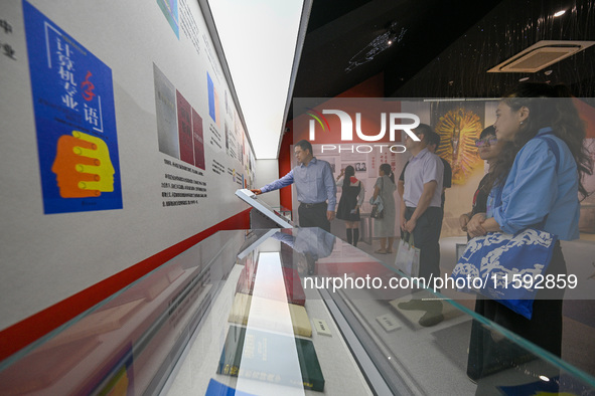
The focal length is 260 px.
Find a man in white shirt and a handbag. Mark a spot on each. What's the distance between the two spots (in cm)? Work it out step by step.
Man in white shirt: at (423, 214), depth ≈ 218.5 cm
Handbag: at (507, 262), depth ≈ 134.0 cm
Gap in the image plane ≈ 19.5 cm
Depth gap = 218.5 − 134.0 = 84.5 cm
Distance = √(gap in the image plane² + depth gap²) = √(19.5² + 84.5²) = 86.7 cm
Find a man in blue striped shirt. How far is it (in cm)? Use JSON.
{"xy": [309, 188], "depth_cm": 280.8}
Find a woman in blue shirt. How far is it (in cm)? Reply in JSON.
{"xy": [534, 199], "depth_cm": 128.8}
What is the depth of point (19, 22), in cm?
69.9
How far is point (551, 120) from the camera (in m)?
1.332
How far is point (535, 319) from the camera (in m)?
1.273
